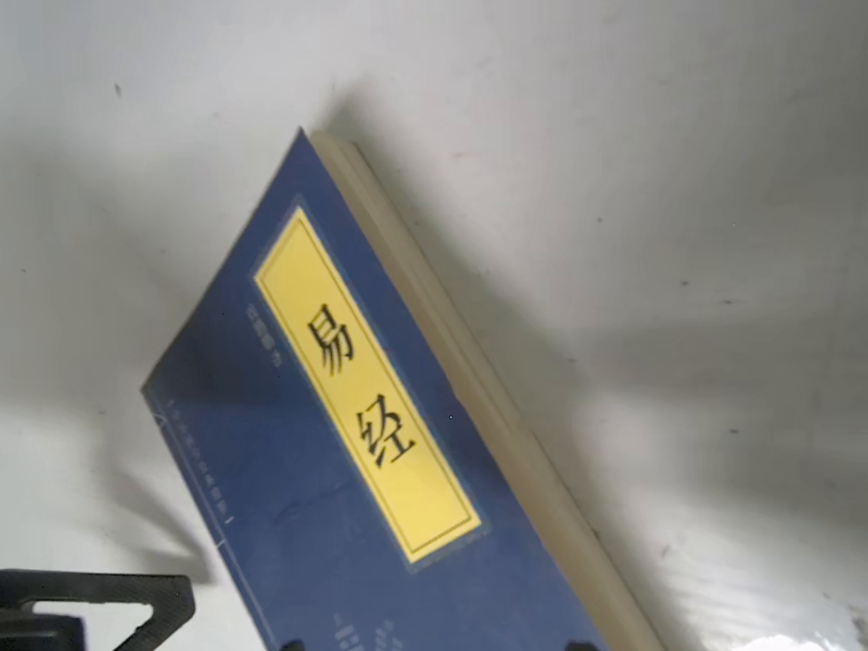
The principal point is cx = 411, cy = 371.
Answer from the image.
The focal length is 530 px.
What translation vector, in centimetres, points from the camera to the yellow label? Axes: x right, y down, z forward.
(-1.2, 1.4, 14.3)
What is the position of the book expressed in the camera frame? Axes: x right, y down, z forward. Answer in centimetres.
(-0.5, 4.4, 14.4)
